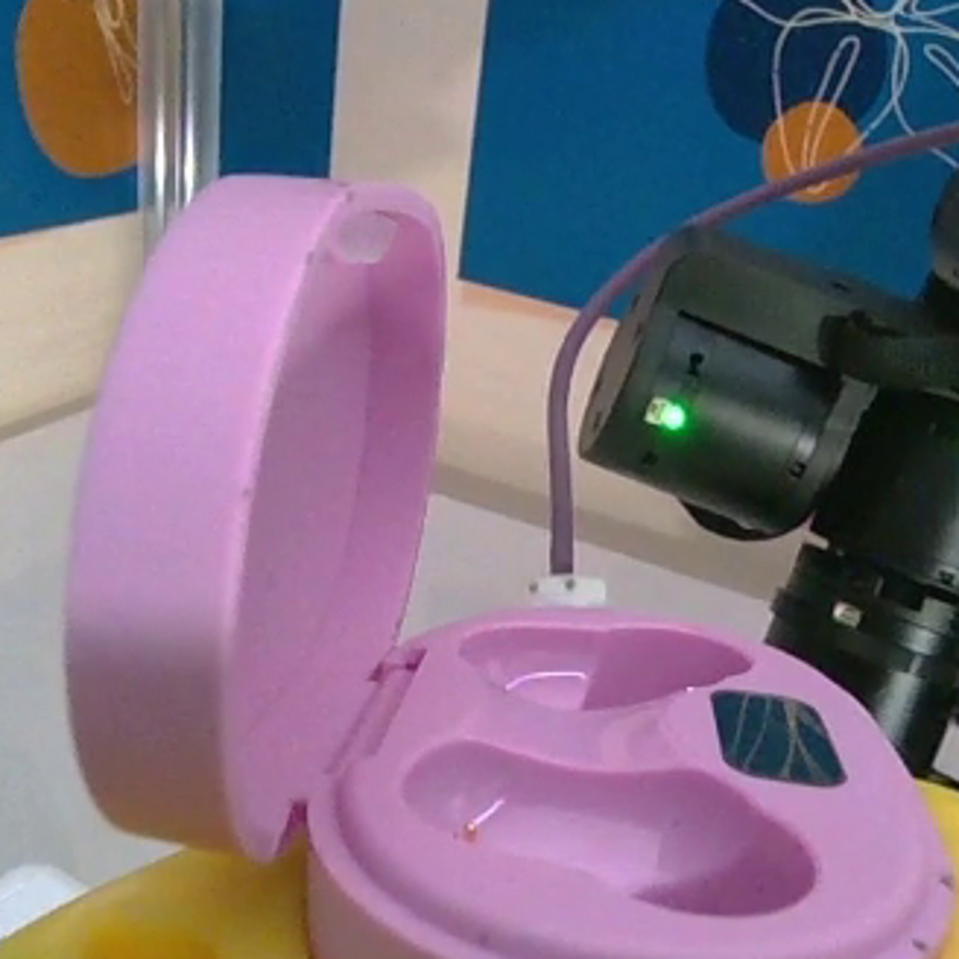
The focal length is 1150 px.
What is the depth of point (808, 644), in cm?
31.2
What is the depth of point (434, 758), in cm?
7.0
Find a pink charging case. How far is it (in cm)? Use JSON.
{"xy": [562, 904], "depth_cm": 5.6}
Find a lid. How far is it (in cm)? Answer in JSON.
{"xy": [223, 700], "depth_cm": 5.8}
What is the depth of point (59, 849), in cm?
44.5
